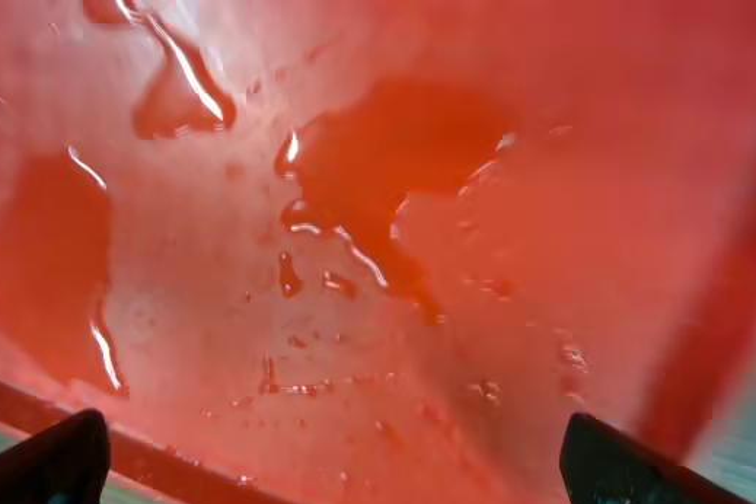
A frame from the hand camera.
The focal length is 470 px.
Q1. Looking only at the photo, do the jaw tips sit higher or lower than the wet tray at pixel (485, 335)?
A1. lower

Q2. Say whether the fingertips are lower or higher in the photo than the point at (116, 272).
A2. lower

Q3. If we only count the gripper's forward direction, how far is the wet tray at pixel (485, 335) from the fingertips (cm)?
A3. 6.6

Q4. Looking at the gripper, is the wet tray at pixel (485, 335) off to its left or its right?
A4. right

